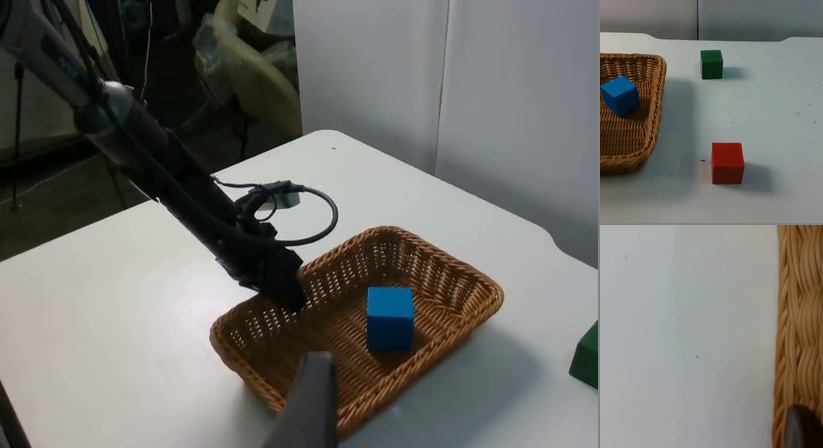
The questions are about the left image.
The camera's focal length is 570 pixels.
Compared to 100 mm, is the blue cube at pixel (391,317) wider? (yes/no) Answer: No.
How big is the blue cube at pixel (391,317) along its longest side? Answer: 72 mm.
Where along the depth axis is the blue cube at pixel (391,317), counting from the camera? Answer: 619 mm.
